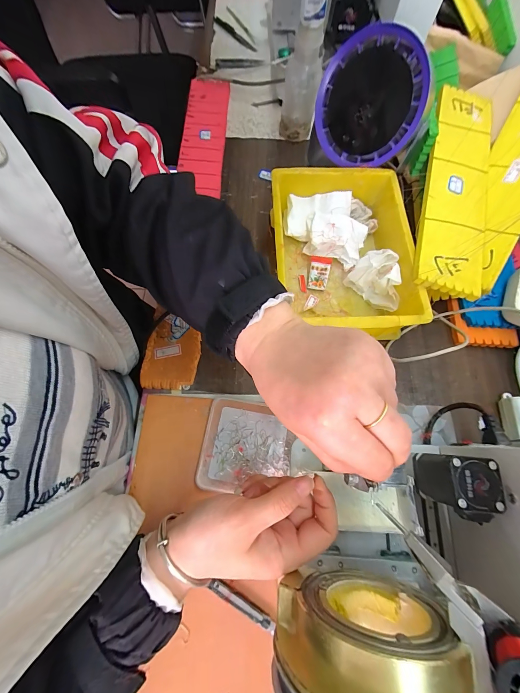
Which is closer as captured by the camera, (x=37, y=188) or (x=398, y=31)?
(x=37, y=188)

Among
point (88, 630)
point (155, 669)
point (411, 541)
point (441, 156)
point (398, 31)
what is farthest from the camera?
point (441, 156)

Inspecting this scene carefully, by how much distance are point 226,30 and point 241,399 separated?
2.792 feet

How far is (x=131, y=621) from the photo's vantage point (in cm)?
18.9

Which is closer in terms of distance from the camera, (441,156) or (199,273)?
(199,273)

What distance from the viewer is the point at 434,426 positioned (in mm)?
347

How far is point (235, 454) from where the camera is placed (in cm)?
32.9

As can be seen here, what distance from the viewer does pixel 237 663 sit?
26.8 cm

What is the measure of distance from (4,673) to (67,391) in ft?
0.466

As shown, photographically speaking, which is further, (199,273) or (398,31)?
(398,31)

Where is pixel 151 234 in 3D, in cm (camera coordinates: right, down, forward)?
(-8.7, -9.0, 22.0)

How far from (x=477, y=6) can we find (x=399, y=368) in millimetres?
803

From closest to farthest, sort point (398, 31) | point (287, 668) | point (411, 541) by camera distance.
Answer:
point (287, 668)
point (411, 541)
point (398, 31)

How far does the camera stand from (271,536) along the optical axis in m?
0.205

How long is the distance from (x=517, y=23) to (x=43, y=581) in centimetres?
102.8

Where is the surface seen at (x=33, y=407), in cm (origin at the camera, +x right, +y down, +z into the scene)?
(-14.9, 4.0, 18.0)

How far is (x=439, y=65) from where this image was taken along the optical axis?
48.1 centimetres

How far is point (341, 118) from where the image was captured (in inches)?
16.33

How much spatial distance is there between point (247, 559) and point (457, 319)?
0.397 m

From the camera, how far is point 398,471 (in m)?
0.217

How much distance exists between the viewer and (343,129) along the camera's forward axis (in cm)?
42.2

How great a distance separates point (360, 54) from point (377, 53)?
0.071ft

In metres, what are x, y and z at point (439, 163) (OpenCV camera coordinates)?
(0.248, -0.253, 0.381)
